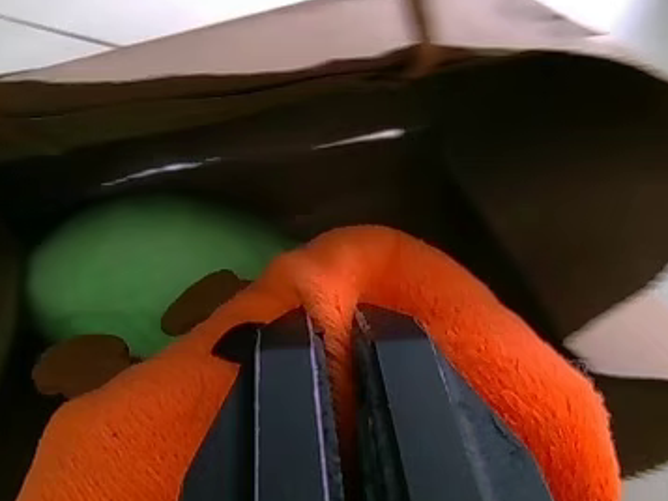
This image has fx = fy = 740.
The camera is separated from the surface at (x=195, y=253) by 18.0 cm.
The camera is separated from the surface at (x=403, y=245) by 12.5 cm.
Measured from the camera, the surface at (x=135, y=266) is 17.5 cm away.
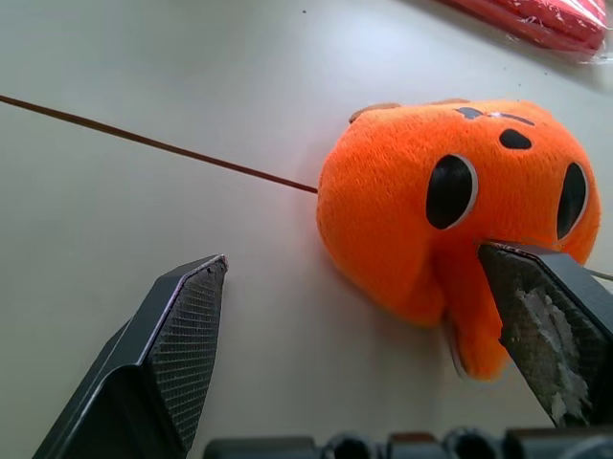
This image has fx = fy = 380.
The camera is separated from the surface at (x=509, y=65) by 25.4 cm.
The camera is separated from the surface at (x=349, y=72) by 19.4 cm.
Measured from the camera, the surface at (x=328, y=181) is 11.1 cm away.
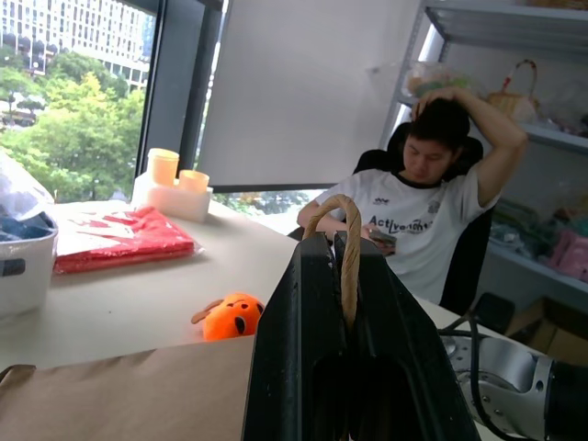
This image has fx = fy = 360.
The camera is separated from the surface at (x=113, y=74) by 100.1 cm.
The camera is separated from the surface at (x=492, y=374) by 28.8 cm.
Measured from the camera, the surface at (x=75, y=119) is 97.9 cm away.
